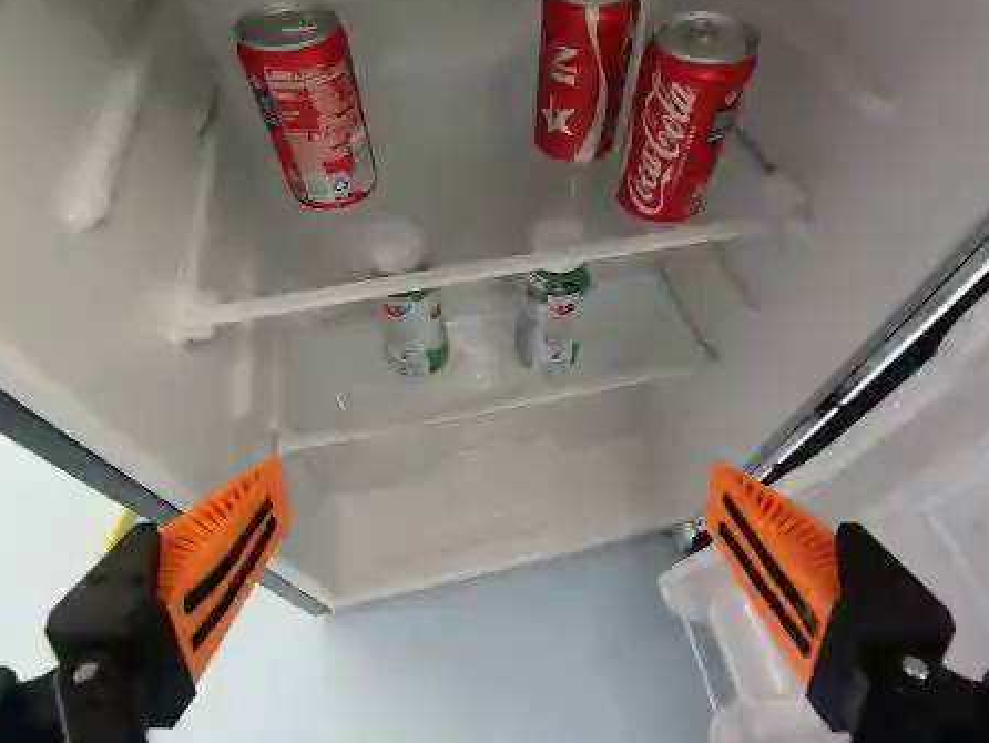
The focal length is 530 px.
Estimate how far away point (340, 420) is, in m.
0.462
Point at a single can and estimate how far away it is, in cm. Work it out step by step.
Location: (304, 109)
Edge pixels: (263, 121), (358, 90)
Apparent span = √((358 - 263)² + (121 - 90)²) = 100 px
Actual span ≈ 5.6 cm
Distance = focal length · actual span / apparent span = 530 · 5.6 / 100 = 29.7 cm
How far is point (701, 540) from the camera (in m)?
0.581
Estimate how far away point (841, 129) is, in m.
0.307
